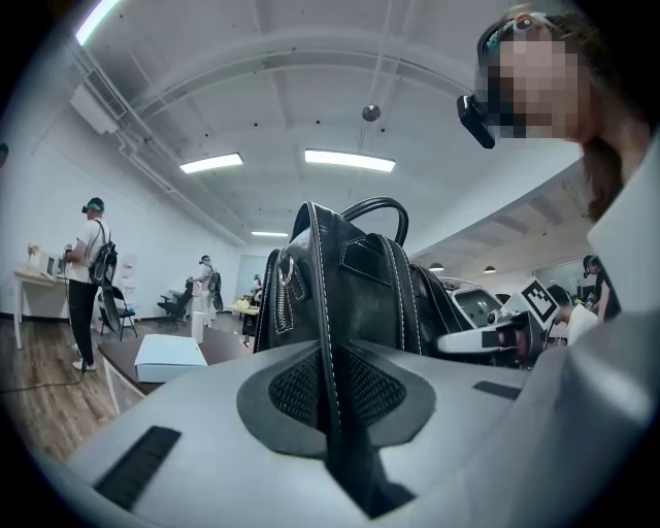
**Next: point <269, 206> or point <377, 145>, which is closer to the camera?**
point <377, 145>

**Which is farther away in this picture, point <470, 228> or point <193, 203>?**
point <193, 203>

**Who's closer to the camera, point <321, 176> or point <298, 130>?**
point <298, 130>

